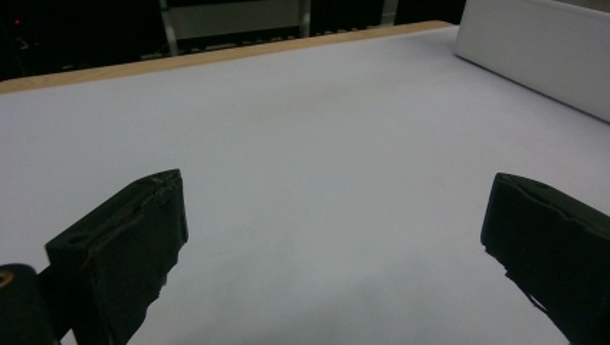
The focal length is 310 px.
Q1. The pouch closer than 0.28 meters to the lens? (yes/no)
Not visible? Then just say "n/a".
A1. n/a

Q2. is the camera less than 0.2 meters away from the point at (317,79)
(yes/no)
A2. no

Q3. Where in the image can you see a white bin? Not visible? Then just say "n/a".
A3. (533,49)

